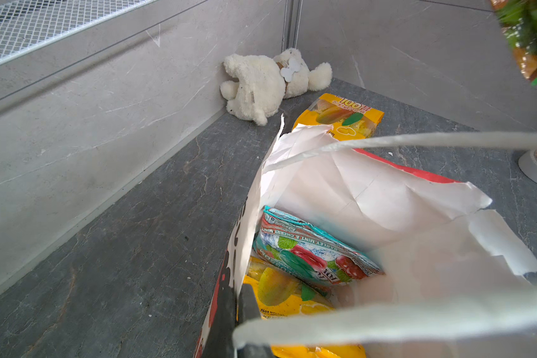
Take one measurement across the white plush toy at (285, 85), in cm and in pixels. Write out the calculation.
True size ≈ 28.6 cm
Opposite edges: (221, 92), (330, 81)
Size in the image = √((330 − 221)² + (92 − 81)²) = 110 px
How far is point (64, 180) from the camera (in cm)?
37.8
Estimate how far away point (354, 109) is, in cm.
44.8
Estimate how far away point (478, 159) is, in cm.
43.9
